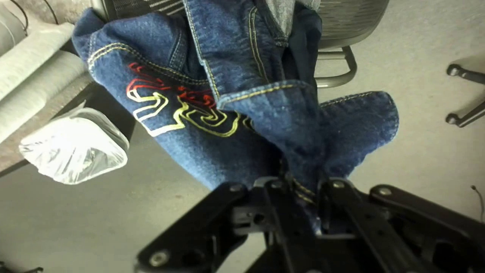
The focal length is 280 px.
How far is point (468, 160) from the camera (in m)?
1.885
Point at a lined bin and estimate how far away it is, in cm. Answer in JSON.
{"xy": [76, 144], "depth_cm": 106.5}
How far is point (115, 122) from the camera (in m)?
1.050
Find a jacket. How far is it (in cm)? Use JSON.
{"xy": [242, 49], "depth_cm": 16.6}
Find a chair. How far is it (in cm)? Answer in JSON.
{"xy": [352, 22], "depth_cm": 85.7}
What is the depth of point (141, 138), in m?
1.749
